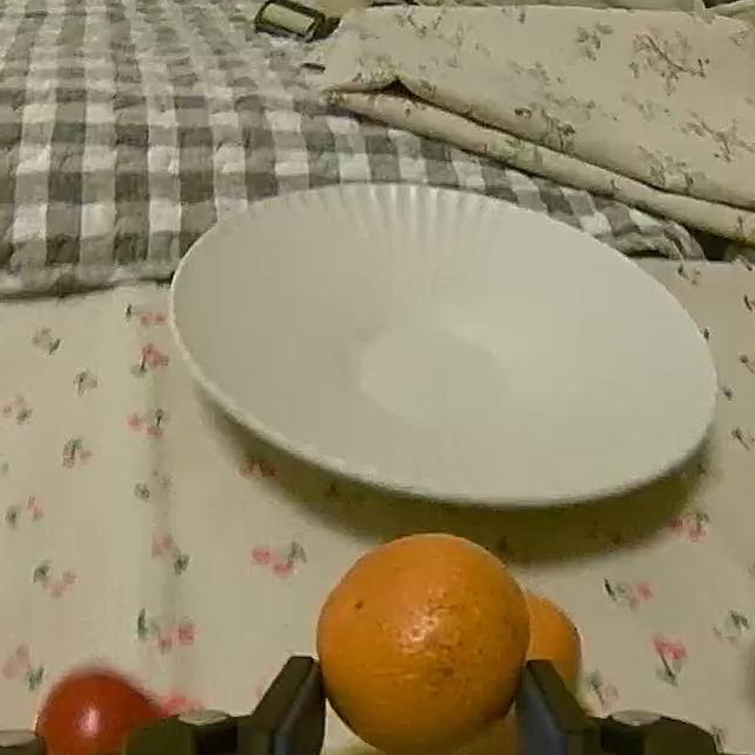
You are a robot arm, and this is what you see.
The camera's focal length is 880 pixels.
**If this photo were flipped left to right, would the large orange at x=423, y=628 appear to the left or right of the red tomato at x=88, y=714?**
left

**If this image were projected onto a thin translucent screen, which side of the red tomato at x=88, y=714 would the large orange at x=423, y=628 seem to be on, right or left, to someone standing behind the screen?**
left

